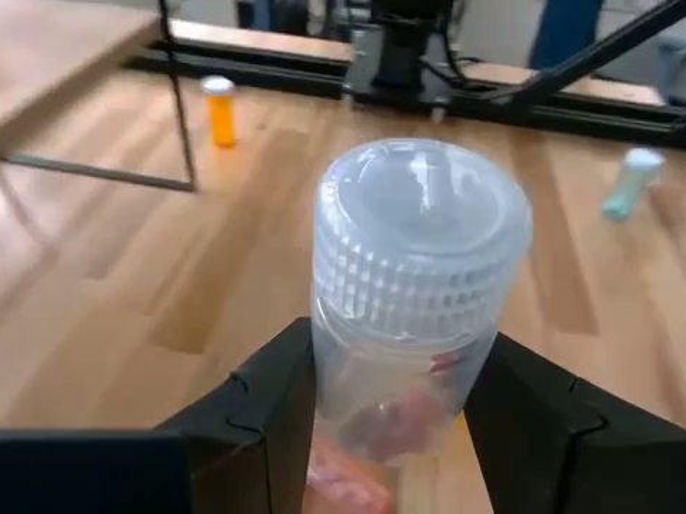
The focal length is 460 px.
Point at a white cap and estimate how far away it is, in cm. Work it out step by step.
Position in the image: (422, 209)
Endpoints: (315, 237), (530, 243)
Size in the image = sqrt((530 - 315)**2 + (243 - 237)**2) = 215 px
Physical size ~ 3.3 cm
Distance = focal length * physical size / size in the image = 460 * 3.3 / 215 = 7.1 cm
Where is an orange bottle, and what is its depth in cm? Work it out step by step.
Position in the image: (217, 86)
Endpoints: (217, 76), (219, 146)
Size in the image = sqrt((219 - 217)**2 + (146 - 76)**2) = 70 px
Physical size ~ 6.6 cm
Distance = focal length * physical size / size in the image = 460 * 6.6 / 70 = 43.4 cm
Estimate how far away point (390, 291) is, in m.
0.068
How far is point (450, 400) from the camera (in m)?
0.089
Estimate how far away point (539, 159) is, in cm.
50.1
